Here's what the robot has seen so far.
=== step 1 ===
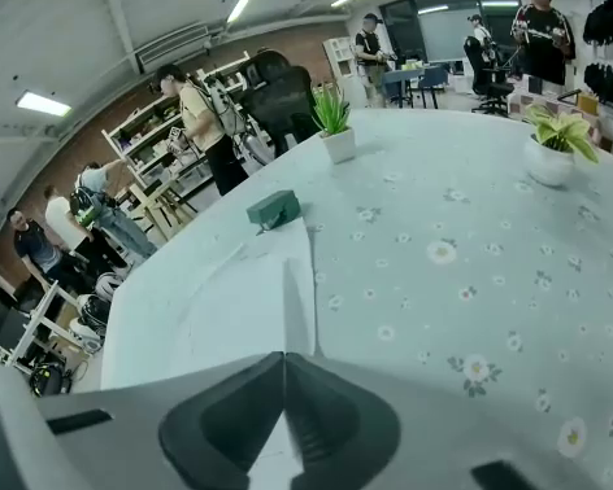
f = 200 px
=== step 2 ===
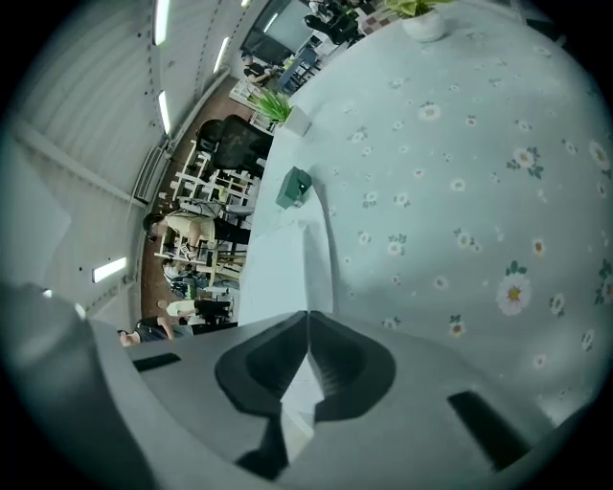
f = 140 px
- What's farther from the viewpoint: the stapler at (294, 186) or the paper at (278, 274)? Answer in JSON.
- {"answer": "paper"}
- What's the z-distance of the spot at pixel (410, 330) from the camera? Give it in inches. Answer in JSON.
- {"answer_in": 2.9}
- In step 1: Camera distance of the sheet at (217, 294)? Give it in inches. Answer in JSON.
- {"answer_in": 7.1}
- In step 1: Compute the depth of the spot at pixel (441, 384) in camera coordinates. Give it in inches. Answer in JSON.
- {"answer_in": 3.2}
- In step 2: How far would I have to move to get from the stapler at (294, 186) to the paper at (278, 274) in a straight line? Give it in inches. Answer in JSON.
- {"answer_in": 4.8}
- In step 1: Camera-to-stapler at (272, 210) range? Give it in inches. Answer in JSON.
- {"answer_in": 8.3}
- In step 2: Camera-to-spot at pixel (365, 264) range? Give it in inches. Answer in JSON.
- {"answer_in": 4.4}
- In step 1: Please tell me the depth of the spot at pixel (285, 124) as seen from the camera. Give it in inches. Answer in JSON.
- {"answer_in": 47.9}
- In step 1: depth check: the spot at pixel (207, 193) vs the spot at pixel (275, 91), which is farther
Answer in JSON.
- {"answer": "spot at pixel (207, 193)"}
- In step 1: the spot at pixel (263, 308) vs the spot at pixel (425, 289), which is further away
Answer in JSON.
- {"answer": "spot at pixel (263, 308)"}
